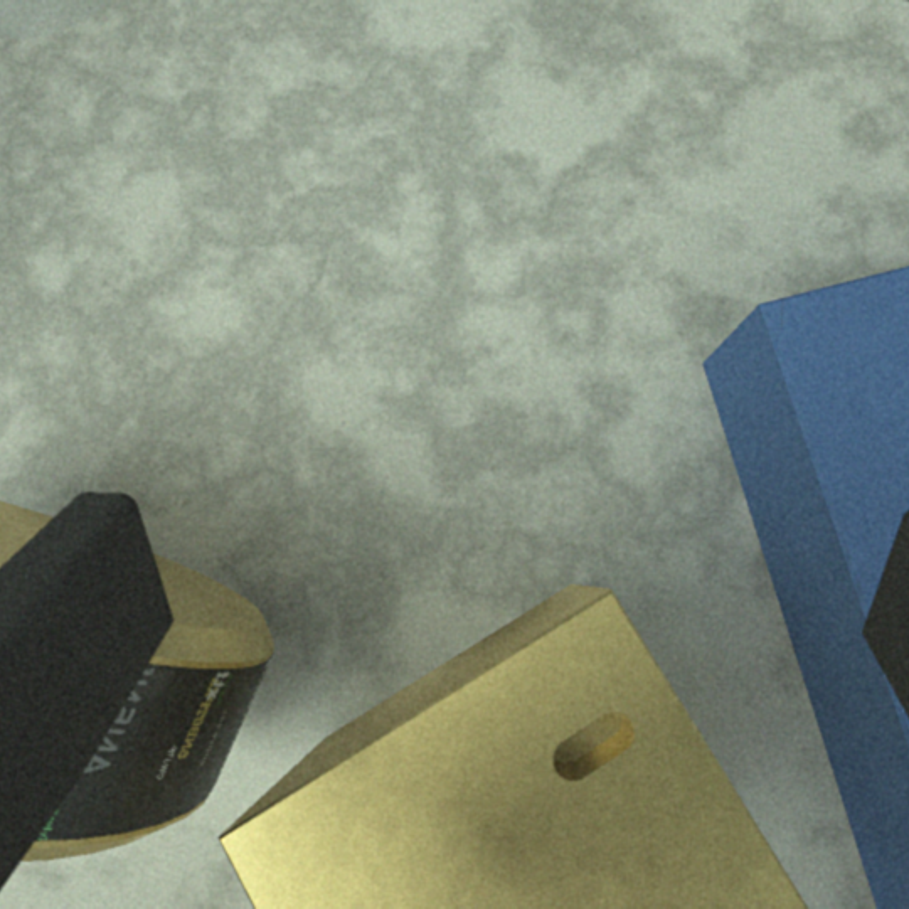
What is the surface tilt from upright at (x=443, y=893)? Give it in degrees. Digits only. 90
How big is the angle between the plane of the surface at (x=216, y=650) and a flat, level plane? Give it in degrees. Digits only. 76
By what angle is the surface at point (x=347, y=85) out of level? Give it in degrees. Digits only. 0
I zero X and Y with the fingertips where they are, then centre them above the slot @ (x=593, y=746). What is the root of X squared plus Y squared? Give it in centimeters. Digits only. 2.8
